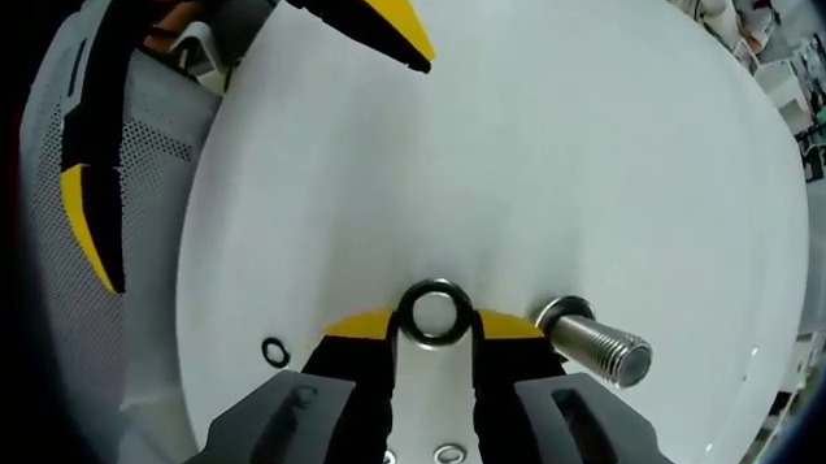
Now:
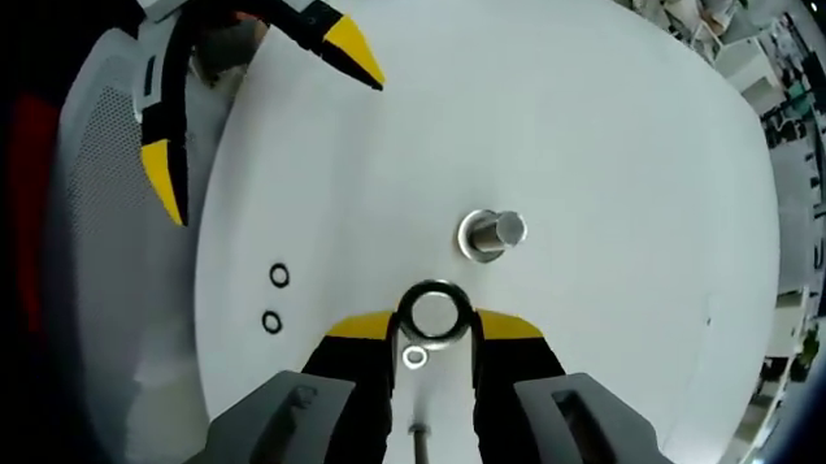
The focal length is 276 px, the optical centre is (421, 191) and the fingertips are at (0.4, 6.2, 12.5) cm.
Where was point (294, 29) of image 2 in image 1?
out of view
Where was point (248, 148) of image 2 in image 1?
[240, 145]
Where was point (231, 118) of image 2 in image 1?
[220, 114]
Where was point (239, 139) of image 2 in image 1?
[229, 134]
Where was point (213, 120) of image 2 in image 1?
[197, 123]
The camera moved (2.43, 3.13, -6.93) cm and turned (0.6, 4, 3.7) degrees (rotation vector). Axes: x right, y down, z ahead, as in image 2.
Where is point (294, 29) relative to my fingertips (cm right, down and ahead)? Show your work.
In image 1: out of view, so can't triangulate
Depth by eye ≈ 13.3 cm
Right of the camera ≈ -7.7 cm
Down from the camera ≈ -9.8 cm
From the fingertips = (right, down, depth) - fingertips = (-7.7, -9.8, 13.3) - (0.4, 6.2, 12.5) = (-8.1, -16.0, 0.8) cm
Between the fingers? no
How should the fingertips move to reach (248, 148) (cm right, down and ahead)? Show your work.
In image 1: (240, 145)
Lens distortion: significant, but it mostly cancels in the depth
Corrected for the turn = (240, 145) rotated by (-0.6, -4, -3.7) degrees = (209, 159)
Shift in x = 209 - 248 = -39 px
Pixels from centre = 209 - 421 = -212 px
Depth = (focal length · move right - pixels from centre · move ahead) / shift = (276 · 2.43 - (-212) · (-6.93)) / (-39) = (670.68 - 1469.16) / (-39) = -798.48 / (-39) = 20.5 cm
Right of the camera ≈ -15.1 cm
Down from the camera ≈ -3.7 cm
From the fingertips = (right, down, depth) - fingertips = (-15.1, -3.7, 20.5) - (0.4, 6.2, 12.5) = (-15.5, -9.9, 8.0) cm
Between the fingers? no
